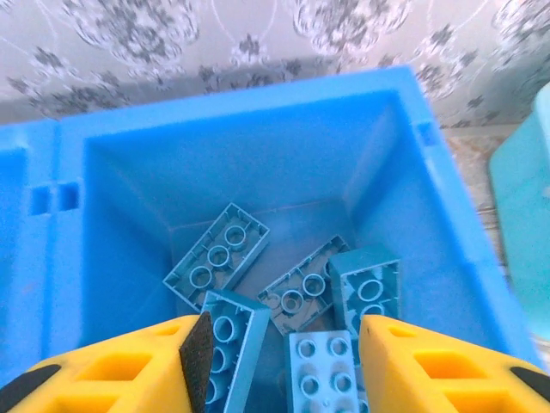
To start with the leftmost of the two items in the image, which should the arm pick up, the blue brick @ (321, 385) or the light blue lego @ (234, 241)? the light blue lego
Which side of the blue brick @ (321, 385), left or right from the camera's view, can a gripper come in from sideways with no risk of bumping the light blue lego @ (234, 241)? right
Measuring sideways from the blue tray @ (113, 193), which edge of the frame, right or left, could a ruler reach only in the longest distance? right
